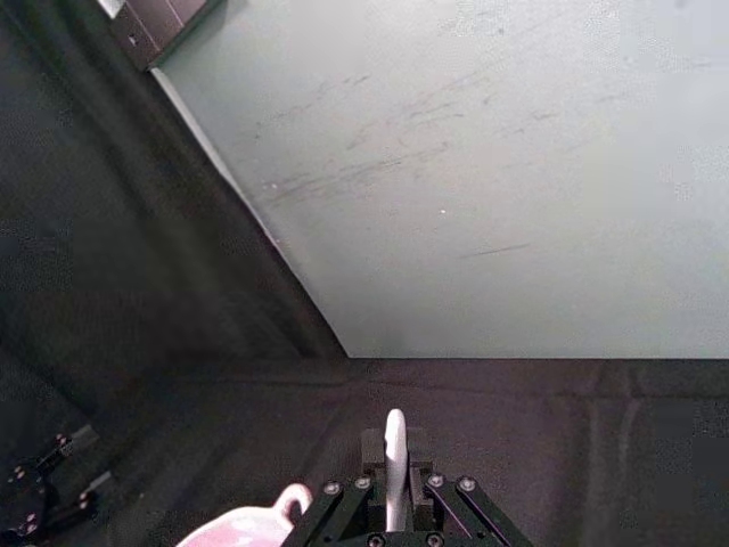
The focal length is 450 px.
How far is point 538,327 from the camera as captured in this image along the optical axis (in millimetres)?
797

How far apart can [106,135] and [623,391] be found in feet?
3.022

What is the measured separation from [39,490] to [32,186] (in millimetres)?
584

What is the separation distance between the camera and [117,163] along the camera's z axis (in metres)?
0.859

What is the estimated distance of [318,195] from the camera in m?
0.860

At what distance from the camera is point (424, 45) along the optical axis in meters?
0.598

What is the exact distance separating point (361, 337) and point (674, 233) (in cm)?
66.9

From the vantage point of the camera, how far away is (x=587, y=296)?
0.713 m

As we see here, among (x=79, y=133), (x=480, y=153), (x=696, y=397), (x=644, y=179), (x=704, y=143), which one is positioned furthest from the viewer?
(x=79, y=133)

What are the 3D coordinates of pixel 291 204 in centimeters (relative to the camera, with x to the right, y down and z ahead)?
(-14.8, -14.2, 91.2)

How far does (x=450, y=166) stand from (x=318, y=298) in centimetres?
49.2

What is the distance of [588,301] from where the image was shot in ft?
2.349

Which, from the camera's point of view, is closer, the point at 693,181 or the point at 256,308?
the point at 693,181

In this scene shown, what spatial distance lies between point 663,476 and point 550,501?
0.233 ft

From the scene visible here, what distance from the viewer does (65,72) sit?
797mm

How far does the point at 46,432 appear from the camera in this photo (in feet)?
2.702

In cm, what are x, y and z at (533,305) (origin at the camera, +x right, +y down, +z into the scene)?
(29.3, 5.5, 77.3)

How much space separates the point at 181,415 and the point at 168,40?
61.8cm

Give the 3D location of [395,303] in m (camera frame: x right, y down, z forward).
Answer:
(0.067, 0.061, 0.940)

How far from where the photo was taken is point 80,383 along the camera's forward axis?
0.864 m

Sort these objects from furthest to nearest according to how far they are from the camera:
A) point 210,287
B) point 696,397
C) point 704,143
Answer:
point 210,287 > point 704,143 > point 696,397

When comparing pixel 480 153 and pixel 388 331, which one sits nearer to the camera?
pixel 480 153

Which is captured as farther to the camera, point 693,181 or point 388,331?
point 388,331
